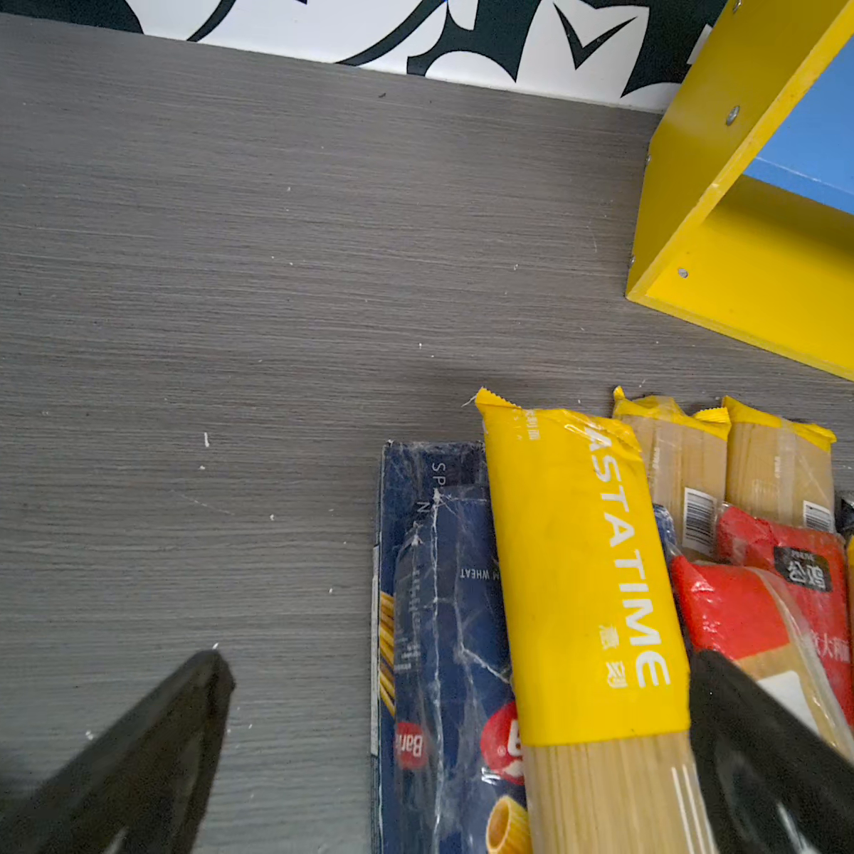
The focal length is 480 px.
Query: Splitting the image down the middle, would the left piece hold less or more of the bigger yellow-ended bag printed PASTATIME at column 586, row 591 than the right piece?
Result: less
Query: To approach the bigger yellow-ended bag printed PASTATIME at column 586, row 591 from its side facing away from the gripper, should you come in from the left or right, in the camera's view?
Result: right
